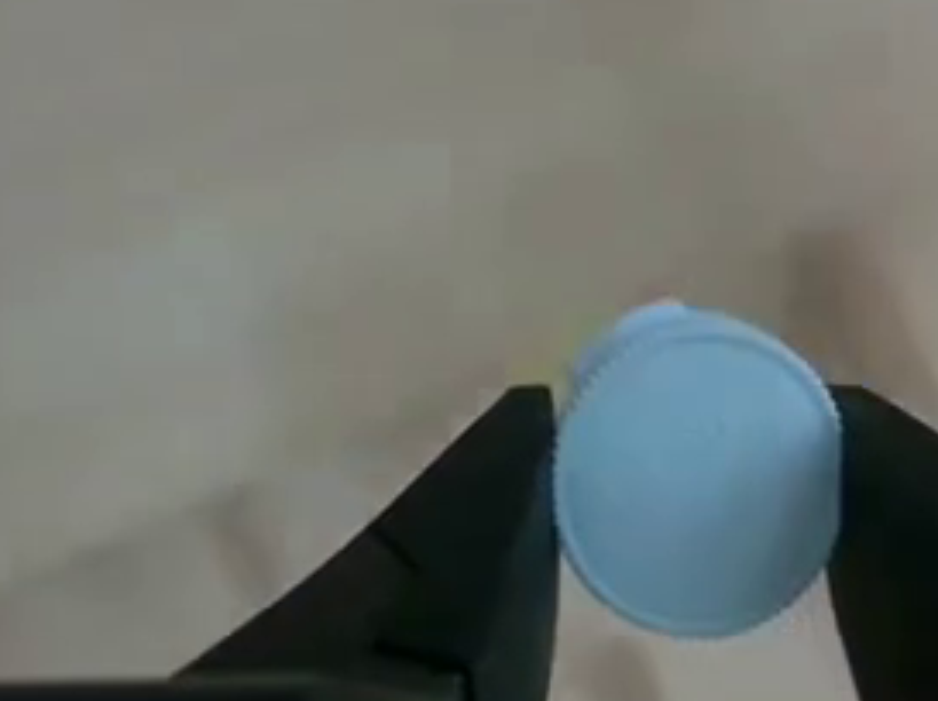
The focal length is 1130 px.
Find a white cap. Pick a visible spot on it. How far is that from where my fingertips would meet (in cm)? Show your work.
Where the fingertips would meet: pixel (715, 447), depth ~ 10.9 cm
White cap: pixel (702, 434), depth ~ 9.6 cm
Ahead = object depth - fingertip depth = 9.6 - 10.9 = -1.3 cm
Right of the fingertips ~ -0.2 cm
Down from the fingertips ~ -0.3 cm
Distance = sqrt(ahead**2 + right**2 + down**2) = sqrt((-1.3)**2 + (-0.2)**2 + (-0.3)**2) = 1.3 cm
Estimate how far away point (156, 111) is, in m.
0.24
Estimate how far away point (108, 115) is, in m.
0.24
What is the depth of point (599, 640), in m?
0.29
